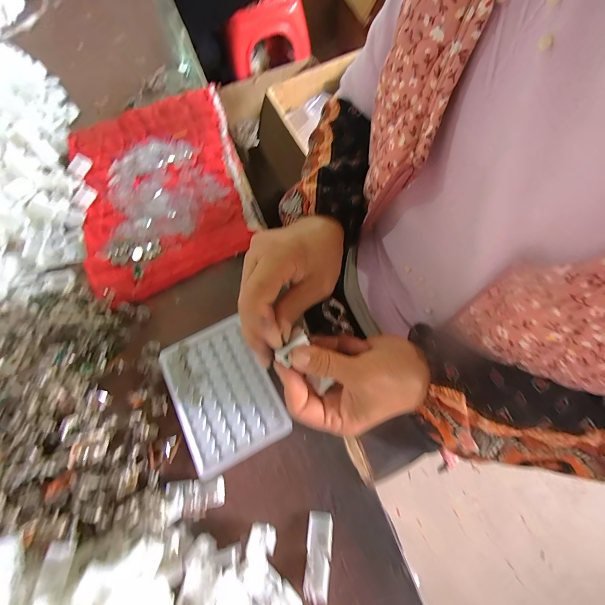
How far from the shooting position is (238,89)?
42.99 inches

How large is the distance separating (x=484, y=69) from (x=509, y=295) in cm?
13.3

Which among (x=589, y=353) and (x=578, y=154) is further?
(x=589, y=353)

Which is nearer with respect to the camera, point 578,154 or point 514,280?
point 578,154

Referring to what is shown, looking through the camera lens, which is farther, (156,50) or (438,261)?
(156,50)

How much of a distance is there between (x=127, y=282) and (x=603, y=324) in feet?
1.38

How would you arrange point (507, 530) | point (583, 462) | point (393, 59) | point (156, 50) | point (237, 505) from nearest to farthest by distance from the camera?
1. point (393, 59)
2. point (583, 462)
3. point (237, 505)
4. point (156, 50)
5. point (507, 530)

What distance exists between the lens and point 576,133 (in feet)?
0.46

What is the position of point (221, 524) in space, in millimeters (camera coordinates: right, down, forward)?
(-74, 204, 282)

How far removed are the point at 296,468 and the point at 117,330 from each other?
0.795 feet

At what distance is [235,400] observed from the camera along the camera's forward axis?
0.30m

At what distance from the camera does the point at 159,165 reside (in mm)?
426

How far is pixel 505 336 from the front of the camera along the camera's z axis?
0.21m

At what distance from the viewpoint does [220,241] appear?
0.38m

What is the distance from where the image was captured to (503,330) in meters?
0.21

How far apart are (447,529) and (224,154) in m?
1.07

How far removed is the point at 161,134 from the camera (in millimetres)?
449

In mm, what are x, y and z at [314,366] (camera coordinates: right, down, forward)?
(9, 46, 221)

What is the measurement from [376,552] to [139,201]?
47.3 cm

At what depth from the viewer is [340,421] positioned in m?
0.23

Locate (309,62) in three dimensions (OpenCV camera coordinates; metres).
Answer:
(0.026, -0.877, 1.119)

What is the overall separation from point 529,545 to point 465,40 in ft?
3.87

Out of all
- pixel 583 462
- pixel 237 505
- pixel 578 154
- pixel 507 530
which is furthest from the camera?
pixel 507 530
